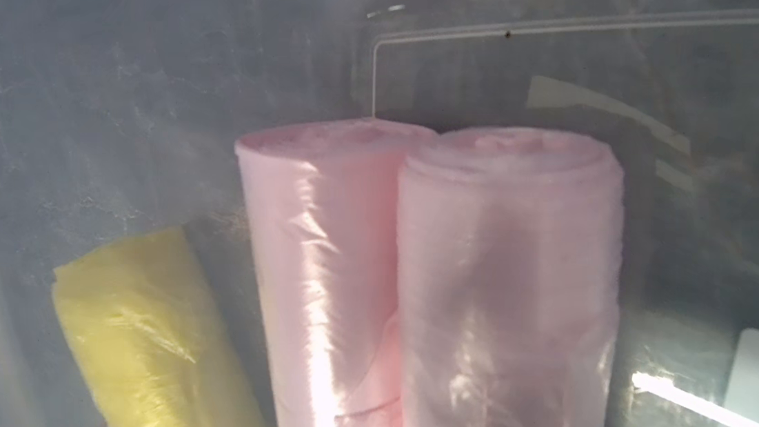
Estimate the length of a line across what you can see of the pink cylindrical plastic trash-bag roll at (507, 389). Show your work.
Real size ≈ 4.1 cm
Edges: (404, 386), (607, 392)
Apparent size = √((607 - 404)² + (392 - 386)²) = 203 px
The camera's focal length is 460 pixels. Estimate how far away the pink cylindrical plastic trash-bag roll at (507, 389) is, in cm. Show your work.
Distance from the camera = focal length · real size / apparent size = 460 · 4.1 / 203 = 9.3 cm
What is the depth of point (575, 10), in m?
0.103
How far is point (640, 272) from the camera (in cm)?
11.2
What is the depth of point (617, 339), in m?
0.120
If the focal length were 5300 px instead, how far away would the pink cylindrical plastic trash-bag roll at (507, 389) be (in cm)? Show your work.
Distance from the camera = focal length · real size / apparent size = 5300 · 4.1 / 203 = 107.0 cm
